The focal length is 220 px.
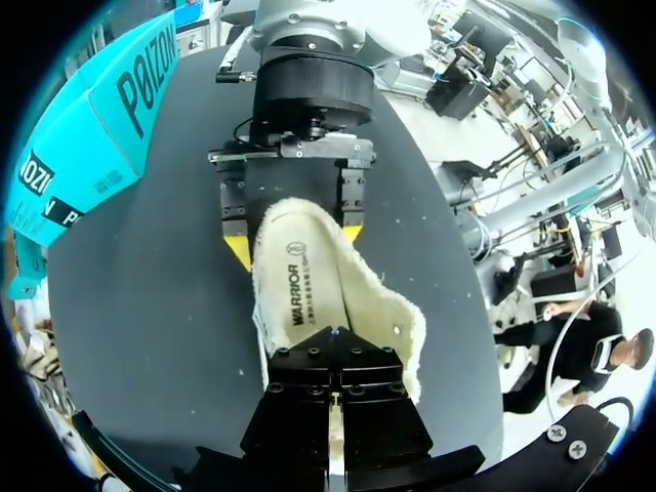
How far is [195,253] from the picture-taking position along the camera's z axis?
0.186 m

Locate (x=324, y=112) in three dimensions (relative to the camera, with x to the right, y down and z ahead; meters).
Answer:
(-0.004, -0.067, 0.088)

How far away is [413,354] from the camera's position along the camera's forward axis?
113 millimetres

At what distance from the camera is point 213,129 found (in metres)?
0.223

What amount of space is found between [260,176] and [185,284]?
0.141 meters

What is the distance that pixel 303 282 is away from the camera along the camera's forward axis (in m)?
0.179

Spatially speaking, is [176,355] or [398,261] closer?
[176,355]

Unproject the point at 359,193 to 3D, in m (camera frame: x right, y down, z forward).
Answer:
(0.023, -0.052, 0.185)

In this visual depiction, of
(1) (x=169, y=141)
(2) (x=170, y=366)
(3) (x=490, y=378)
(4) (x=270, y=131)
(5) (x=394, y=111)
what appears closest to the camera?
(4) (x=270, y=131)

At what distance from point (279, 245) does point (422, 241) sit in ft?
0.568

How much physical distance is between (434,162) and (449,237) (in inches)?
33.17

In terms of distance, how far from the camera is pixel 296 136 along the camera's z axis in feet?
0.456

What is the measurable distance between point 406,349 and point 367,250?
0.129 meters

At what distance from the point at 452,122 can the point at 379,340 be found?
233.2 cm

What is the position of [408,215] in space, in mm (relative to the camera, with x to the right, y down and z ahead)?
(94, -46, 258)

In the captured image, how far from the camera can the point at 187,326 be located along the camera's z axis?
0.547ft

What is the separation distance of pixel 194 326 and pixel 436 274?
0.904 ft

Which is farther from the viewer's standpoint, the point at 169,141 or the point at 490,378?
the point at 490,378

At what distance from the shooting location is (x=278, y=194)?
0.223 m

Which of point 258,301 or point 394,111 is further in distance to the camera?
point 394,111

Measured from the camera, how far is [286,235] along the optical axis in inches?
7.15

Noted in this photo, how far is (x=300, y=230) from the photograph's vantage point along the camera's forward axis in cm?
18.5

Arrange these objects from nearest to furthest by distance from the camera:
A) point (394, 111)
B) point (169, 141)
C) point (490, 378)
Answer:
point (169, 141) < point (490, 378) < point (394, 111)
